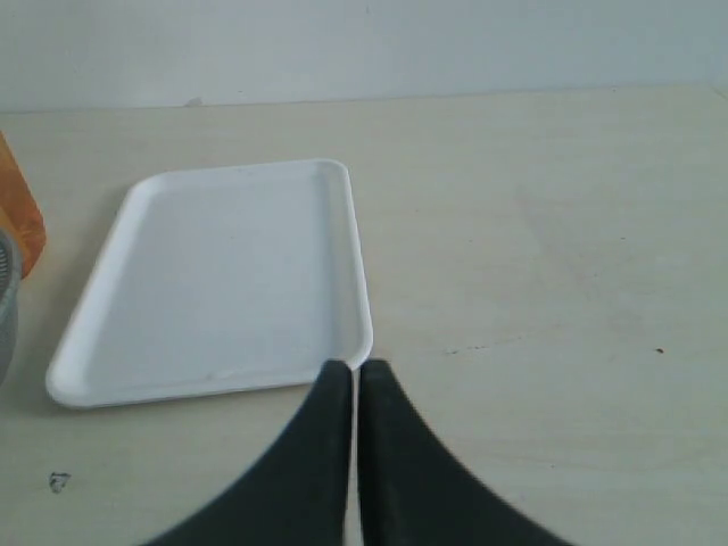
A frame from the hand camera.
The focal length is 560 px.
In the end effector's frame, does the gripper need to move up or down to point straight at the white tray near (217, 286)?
It's down in the gripper's frame.
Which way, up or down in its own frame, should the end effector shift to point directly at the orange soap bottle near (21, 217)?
It's down in the gripper's frame.
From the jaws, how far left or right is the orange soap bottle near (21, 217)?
9.8 inches to the left, roughly.
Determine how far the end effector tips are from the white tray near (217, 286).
It measures 11.9 inches.
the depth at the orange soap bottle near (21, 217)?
It's 16.5 inches away.
